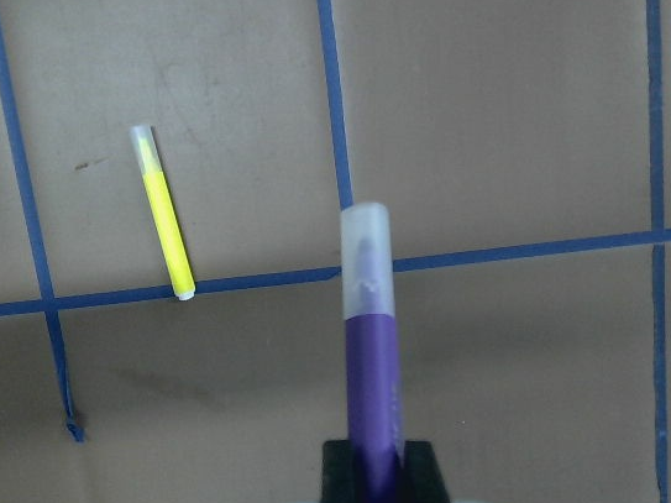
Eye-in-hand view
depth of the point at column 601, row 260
Its depth is about 445 millimetres.
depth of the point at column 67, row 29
Its depth is about 415 millimetres.
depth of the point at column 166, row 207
Its depth is about 426 millimetres.
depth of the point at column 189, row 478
Its depth is about 467 millimetres.
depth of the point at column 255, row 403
Its depth is about 458 millimetres.
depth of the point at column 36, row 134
Its depth is about 425 millimetres.
